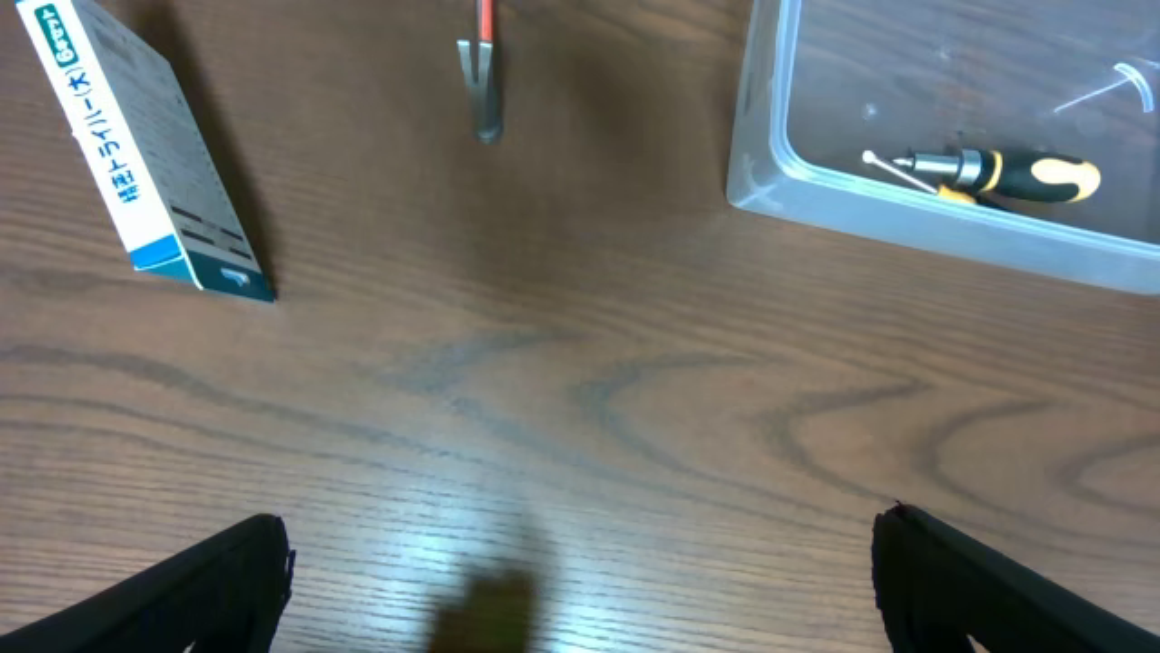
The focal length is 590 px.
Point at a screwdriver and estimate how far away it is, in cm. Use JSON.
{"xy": [1021, 175], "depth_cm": 35.2}
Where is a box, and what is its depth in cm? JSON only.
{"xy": [115, 82], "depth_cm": 25.5}
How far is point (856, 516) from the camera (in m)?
0.346
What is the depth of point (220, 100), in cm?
32.0
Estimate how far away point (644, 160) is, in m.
0.347
